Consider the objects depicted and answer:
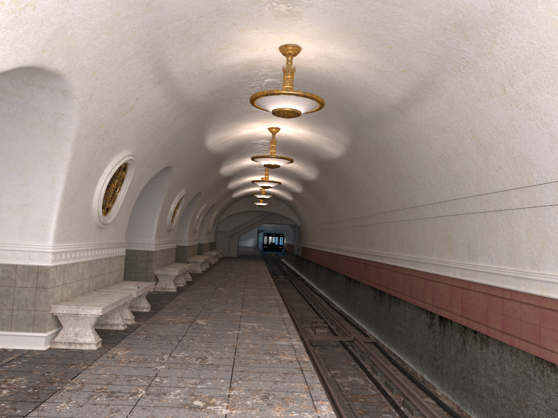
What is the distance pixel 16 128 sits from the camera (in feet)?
17.5

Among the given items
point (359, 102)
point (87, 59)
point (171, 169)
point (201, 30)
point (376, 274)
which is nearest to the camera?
point (87, 59)

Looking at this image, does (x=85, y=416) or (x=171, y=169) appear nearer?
(x=85, y=416)

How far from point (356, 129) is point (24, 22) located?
6.63 metres

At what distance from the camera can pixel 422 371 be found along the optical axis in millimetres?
9080

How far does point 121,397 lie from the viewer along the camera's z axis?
4.19 metres

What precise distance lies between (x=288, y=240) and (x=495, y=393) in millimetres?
36708

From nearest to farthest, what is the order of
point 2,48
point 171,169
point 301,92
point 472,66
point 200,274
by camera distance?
point 2,48
point 472,66
point 301,92
point 171,169
point 200,274

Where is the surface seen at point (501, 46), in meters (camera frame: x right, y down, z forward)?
(2.08, -1.53, 4.53)

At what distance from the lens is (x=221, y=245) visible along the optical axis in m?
31.8

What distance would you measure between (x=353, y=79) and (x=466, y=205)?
2.49m

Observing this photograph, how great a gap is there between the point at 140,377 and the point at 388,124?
5.50 m

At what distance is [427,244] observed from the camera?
29.0ft

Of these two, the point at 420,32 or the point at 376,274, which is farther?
the point at 376,274

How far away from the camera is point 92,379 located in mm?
4632

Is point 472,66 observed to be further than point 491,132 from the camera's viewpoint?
No

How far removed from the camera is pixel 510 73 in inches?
186

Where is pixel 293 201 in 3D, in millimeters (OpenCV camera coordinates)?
(802, -423, 25859)

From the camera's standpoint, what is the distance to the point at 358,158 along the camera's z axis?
10.8 m

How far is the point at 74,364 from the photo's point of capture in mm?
5109

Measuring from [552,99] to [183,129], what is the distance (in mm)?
6173

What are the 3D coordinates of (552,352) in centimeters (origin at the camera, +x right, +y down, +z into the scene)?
(289, 152, 511)

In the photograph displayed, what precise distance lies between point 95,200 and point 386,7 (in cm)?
459
